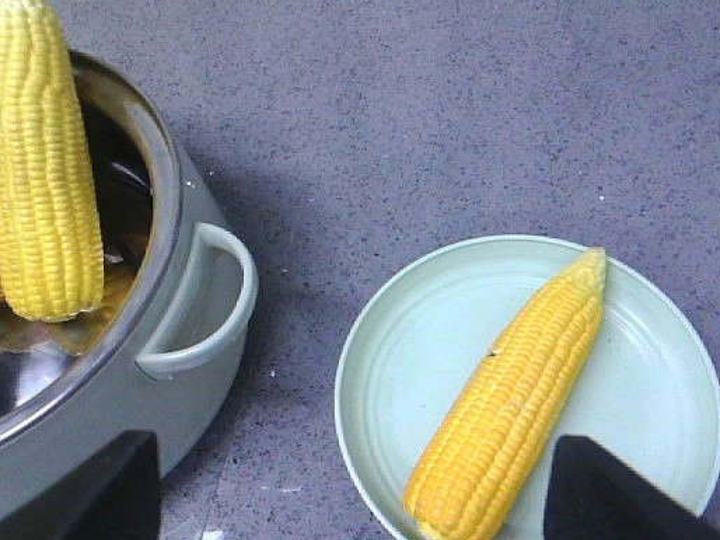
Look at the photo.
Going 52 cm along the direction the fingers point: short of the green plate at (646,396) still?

no

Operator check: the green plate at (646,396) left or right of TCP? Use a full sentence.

Compared with the jaws, the green plate at (646,396) is off to the right.

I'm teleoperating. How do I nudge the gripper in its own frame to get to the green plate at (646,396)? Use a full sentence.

It's 15.3 cm to the right, 10.5 cm down and 22.7 cm forward.

